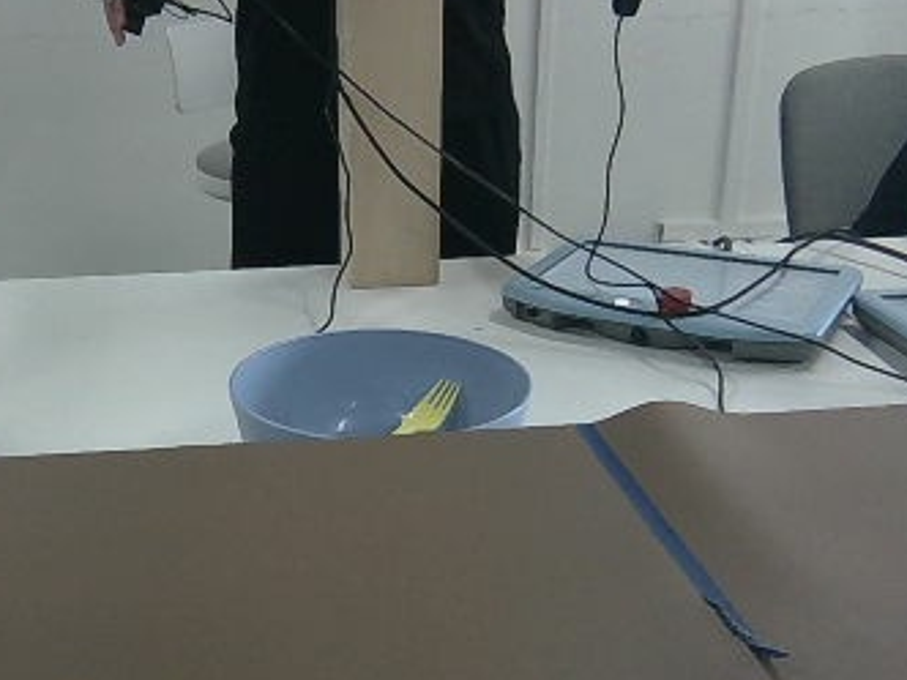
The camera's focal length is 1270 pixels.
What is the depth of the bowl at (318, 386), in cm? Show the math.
Physical span ≈ 19.4 cm
Opposite edges: (230, 388), (528, 378)
Span in pixels = √((528 - 230)² + (388 - 378)²) = 298 px
Depth = focal length × physical span / span in pixels = 1270 × 19.4 / 298 = 82.7 cm
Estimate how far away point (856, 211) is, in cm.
181.3
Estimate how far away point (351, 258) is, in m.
1.30
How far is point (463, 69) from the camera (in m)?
1.59
